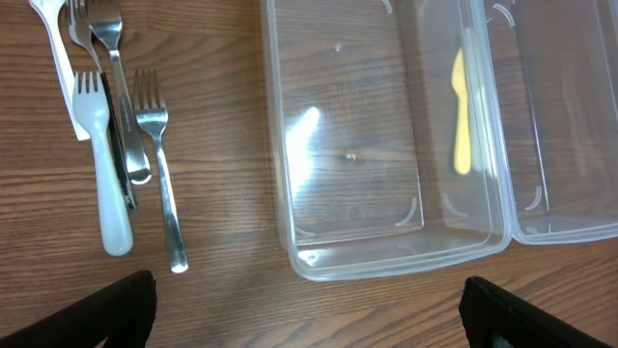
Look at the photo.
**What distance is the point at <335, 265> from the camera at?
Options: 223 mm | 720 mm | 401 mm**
223 mm

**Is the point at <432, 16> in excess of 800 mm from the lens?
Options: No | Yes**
No

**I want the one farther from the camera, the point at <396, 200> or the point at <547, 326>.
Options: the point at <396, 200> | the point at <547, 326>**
the point at <396, 200>

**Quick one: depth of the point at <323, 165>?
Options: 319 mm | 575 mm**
319 mm

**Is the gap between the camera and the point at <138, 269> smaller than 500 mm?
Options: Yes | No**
Yes

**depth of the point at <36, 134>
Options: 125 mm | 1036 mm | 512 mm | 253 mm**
253 mm

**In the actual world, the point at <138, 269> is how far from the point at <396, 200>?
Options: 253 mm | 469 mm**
253 mm

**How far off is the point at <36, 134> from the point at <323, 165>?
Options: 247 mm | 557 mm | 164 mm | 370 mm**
247 mm

